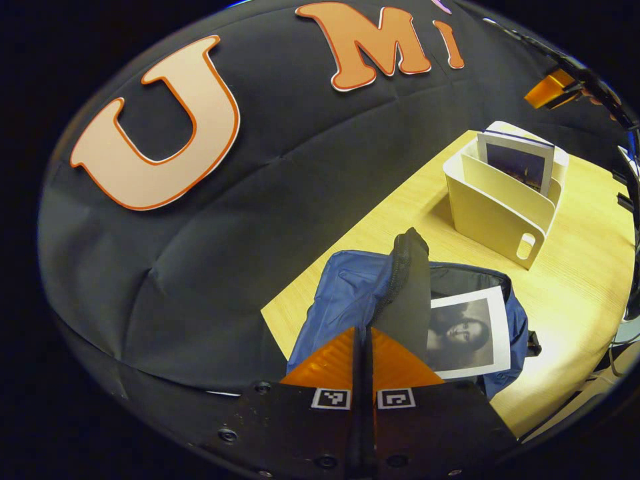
Can you tell how far the spot at pixel (x=443, y=105) is from the camera? 49.3 centimeters
Work out how far the spot at pixel (x=467, y=160) is from the camera's viewpoint. 33.7 centimeters
how about the spot at pixel (x=208, y=210), is it farther than 52 centimeters from the camera
Return a boolean. false
So how far away from us is the spot at pixel (x=443, y=255) in this picture? 42.0 centimeters
So how far away from us is the spot at pixel (x=253, y=277) in this picture? 48.6 centimeters
